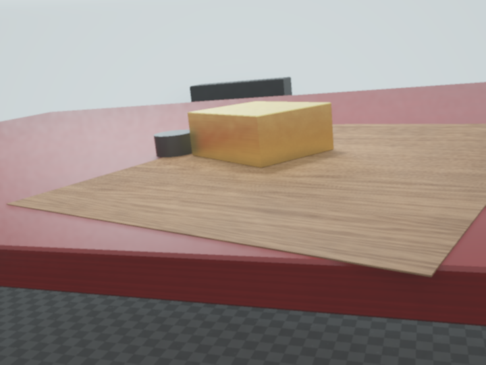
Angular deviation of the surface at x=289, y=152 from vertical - 0°
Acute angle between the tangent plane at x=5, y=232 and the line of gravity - 90°
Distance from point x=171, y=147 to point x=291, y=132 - 148 millimeters
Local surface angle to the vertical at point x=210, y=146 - 0°
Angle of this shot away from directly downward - 76°
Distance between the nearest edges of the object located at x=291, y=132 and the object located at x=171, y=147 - 10 millimeters
